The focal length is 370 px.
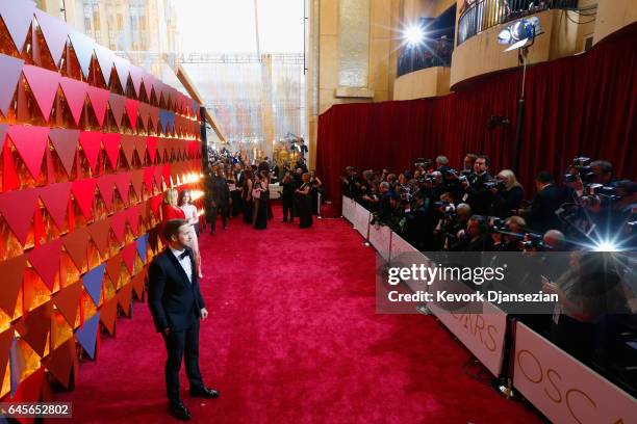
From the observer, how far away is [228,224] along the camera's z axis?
984 cm

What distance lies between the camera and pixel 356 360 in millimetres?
3746

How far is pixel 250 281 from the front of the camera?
588cm

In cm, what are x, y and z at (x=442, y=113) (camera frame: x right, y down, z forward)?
(313, -248, 923)

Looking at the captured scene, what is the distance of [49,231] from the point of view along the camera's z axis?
3.01m

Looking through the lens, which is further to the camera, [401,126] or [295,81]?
[295,81]

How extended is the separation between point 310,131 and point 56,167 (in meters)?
12.2

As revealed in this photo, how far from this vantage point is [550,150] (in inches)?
224

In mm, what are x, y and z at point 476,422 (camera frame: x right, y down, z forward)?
(1234, 1650, 2869)

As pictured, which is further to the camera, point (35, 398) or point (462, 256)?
point (462, 256)

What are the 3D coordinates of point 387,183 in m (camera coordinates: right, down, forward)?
(1.24, -0.51, 6.56)

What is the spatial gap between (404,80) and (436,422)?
10.2 meters

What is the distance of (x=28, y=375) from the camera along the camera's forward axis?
2.72 meters

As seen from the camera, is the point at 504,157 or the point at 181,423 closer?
the point at 181,423

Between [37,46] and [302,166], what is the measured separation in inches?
333

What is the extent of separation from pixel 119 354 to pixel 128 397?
31.0 inches

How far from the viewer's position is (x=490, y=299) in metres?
3.56

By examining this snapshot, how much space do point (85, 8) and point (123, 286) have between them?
418 inches

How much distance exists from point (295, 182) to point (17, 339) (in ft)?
25.9

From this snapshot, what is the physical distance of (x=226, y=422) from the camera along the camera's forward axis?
289cm

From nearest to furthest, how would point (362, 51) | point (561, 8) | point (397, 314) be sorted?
point (397, 314)
point (561, 8)
point (362, 51)

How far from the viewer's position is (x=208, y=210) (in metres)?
8.53

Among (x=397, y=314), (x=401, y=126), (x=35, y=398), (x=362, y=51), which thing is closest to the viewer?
(x=35, y=398)
